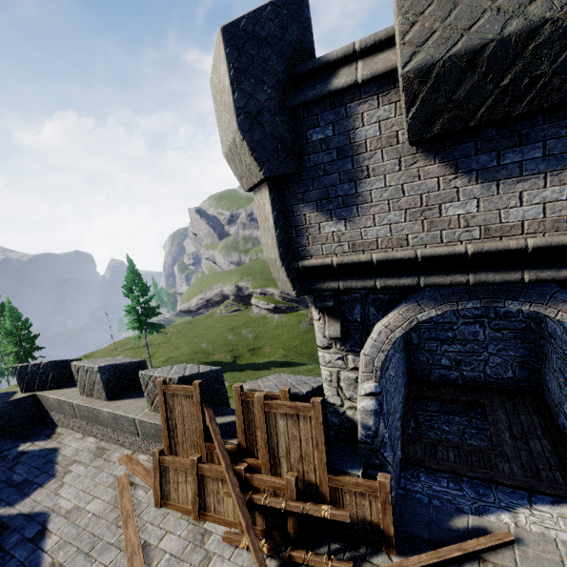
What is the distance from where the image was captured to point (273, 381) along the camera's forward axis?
6.21m

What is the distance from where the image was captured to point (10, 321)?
3980 centimetres

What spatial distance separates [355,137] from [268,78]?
1354mm

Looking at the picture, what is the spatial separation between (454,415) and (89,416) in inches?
397

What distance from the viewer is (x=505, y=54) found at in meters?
2.65

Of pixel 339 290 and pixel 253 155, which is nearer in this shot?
pixel 253 155

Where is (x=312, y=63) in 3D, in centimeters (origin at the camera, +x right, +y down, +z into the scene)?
(35, -275, 379)

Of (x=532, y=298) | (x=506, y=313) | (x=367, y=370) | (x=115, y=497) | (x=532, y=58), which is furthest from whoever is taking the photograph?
(x=506, y=313)

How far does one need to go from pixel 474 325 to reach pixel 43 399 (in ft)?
41.5

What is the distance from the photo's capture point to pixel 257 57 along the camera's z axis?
12.4ft

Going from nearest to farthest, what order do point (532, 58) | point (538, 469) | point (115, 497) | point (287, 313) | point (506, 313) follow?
point (532, 58) < point (538, 469) < point (115, 497) < point (506, 313) < point (287, 313)

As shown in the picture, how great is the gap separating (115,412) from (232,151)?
7.04 meters

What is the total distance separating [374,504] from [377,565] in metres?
0.78

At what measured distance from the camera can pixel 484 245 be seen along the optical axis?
342cm

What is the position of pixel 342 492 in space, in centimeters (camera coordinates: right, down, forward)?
(92, 327, 483)

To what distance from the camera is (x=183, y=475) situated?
581cm

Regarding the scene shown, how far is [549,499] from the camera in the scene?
199 inches

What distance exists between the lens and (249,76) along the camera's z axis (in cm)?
377

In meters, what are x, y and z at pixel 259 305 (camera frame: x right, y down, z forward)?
(-4.67, 4.19, 58.93)

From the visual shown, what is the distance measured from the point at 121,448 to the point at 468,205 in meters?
9.30

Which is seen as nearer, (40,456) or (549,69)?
(549,69)

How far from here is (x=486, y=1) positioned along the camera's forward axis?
257 cm

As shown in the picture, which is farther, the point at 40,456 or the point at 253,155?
the point at 40,456
